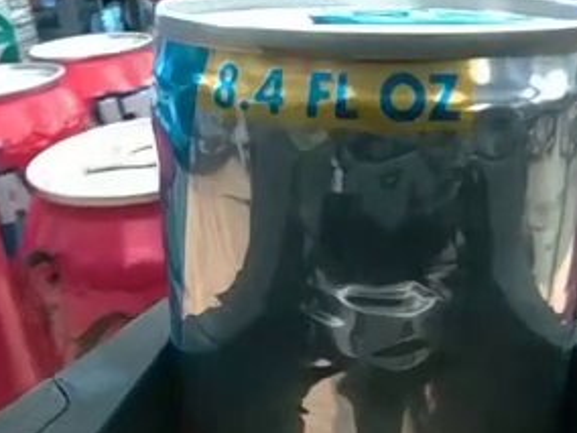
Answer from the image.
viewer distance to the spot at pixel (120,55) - 28.1cm
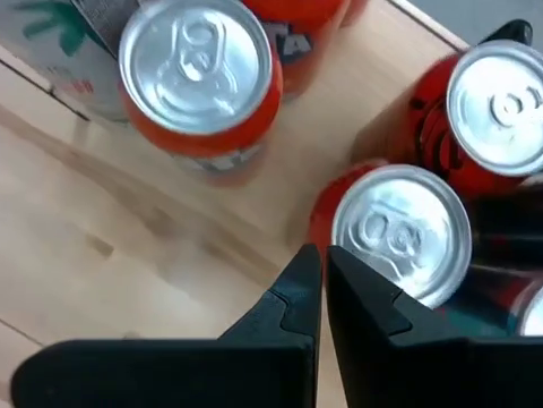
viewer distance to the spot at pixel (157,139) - 14.0cm
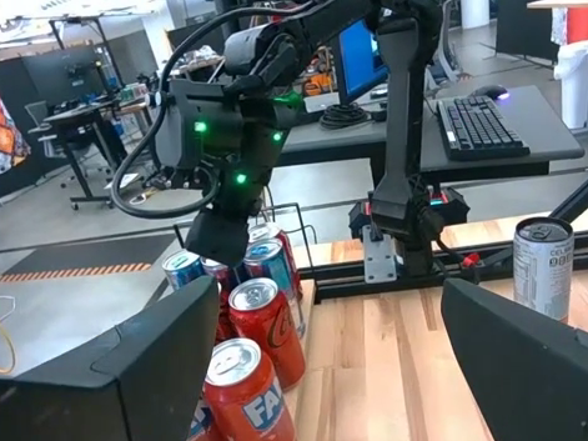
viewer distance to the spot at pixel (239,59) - 38.9cm
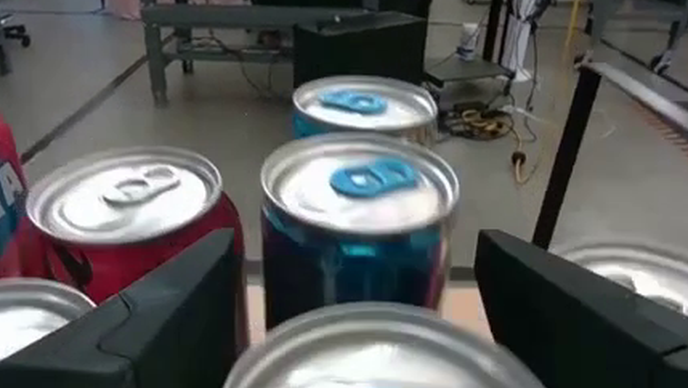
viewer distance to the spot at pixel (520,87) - 325.9cm
